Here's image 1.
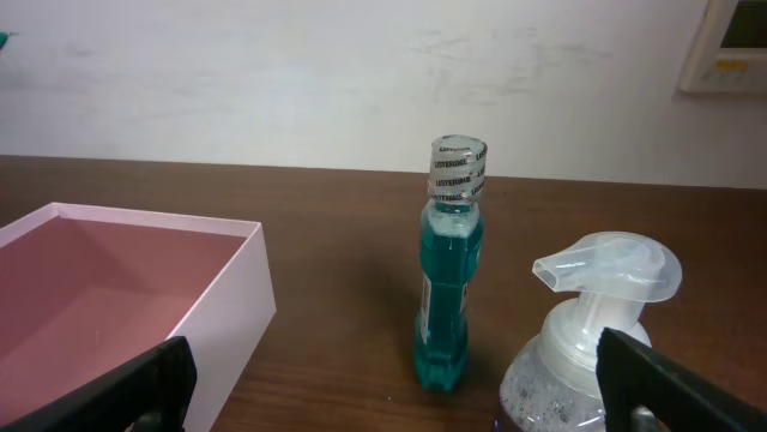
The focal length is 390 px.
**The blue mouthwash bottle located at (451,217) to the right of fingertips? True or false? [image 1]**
true

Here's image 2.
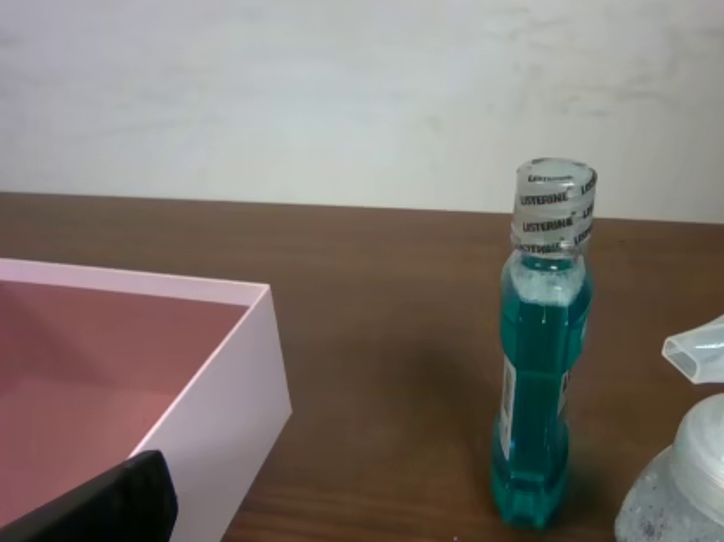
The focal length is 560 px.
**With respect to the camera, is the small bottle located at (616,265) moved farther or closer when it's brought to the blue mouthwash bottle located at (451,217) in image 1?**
farther

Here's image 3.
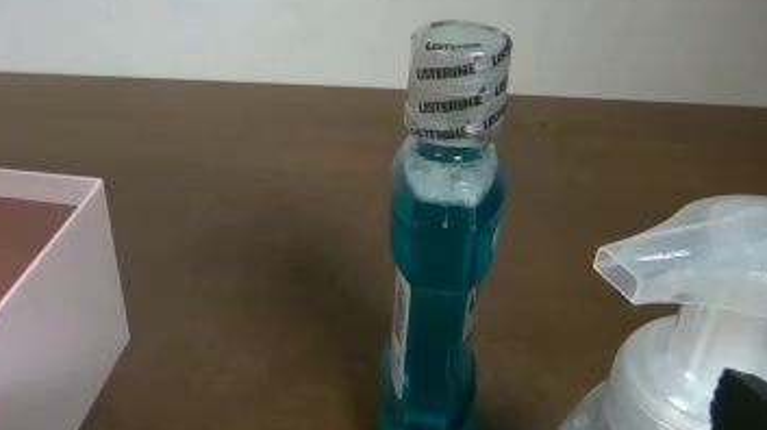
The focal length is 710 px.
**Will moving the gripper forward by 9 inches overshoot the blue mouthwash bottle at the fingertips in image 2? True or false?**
true

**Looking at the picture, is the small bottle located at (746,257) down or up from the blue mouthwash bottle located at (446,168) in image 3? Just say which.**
down

